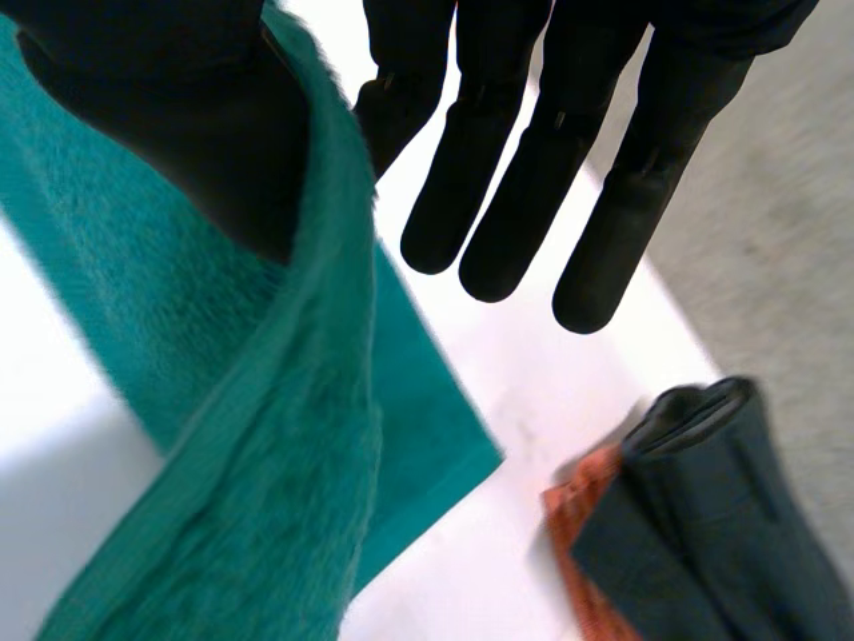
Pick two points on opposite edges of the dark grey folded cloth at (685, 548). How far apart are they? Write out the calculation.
Physical size: about 11.6 cm
Opposite edges: (599, 586), (794, 501)
Size in the image = sqrt((794 - 599)^2 + (586 - 501)^2) = 213 px
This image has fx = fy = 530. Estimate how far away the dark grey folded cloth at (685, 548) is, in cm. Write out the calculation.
Distance from the camera = focal length * physical size / size in the image = 530 * 11.6 / 213 = 28.9 cm
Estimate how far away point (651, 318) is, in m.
0.608
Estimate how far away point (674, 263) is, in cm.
66.1
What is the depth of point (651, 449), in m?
0.325
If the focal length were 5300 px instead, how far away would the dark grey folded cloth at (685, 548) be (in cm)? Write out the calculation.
Distance from the camera = focal length * physical size / size in the image = 5300 * 11.6 / 213 = 288.6 cm
